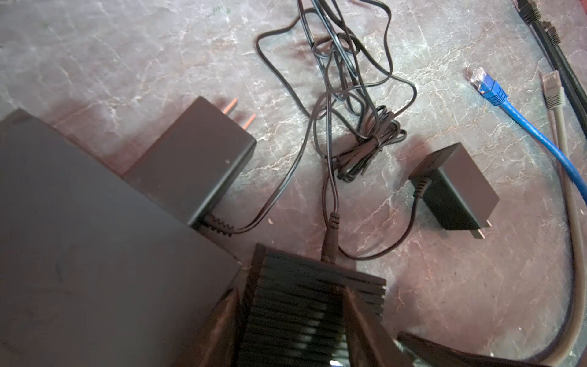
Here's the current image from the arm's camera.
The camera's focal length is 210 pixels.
- viewer distance to the black switch at (317,279): 0.095 meters.
- viewer distance to the surface at (254,132): 0.131 meters.
- viewer distance to the surface at (429,319): 0.142 meters.
- viewer distance to the surface at (416,148): 0.171 meters.
